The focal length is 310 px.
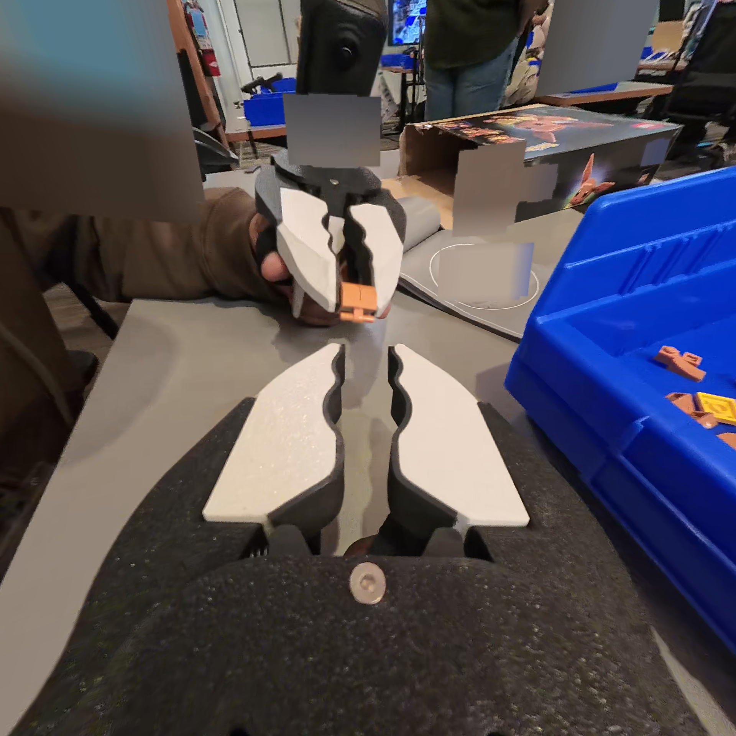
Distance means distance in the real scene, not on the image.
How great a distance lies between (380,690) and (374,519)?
0.13 m

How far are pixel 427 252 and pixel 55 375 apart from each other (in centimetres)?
35.5

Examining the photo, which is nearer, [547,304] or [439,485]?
[439,485]

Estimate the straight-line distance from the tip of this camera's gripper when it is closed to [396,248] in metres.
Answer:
0.07

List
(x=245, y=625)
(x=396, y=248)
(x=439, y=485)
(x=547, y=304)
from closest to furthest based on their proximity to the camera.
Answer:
(x=245, y=625) → (x=439, y=485) → (x=547, y=304) → (x=396, y=248)

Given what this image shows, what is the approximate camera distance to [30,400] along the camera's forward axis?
8.94 inches

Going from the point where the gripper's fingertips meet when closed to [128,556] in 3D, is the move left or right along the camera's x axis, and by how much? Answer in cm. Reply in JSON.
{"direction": "left", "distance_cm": 4.3}

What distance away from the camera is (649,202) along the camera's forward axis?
0.422 ft

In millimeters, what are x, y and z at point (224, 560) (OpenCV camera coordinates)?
(-26, 35, 56)

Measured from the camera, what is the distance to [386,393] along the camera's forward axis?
0.739 feet

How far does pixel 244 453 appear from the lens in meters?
0.08

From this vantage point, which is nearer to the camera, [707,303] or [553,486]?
[553,486]

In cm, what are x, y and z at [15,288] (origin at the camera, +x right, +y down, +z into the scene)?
(-25.5, -5.8, 22.3)

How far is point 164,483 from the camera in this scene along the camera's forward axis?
0.07 m

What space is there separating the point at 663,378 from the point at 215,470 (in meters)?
0.24

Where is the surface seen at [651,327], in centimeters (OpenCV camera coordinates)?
(17.5, -2.5, 19.0)

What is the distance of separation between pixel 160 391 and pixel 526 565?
0.865 feet

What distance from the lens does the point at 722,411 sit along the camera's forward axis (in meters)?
0.16

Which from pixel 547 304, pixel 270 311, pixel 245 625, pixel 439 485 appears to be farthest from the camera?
pixel 270 311

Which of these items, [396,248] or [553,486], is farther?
[396,248]

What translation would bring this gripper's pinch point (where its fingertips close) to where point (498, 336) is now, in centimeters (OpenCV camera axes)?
(11.0, -1.8, 11.6)

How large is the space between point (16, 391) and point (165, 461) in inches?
4.96

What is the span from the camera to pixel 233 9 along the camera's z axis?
441.7cm

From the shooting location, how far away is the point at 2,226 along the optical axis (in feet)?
0.74

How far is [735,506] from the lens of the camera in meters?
0.10

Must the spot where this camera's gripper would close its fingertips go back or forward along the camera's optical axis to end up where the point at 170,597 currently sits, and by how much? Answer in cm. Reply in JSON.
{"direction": "back", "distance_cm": 9.3}

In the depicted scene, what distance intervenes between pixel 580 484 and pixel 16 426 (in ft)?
1.20
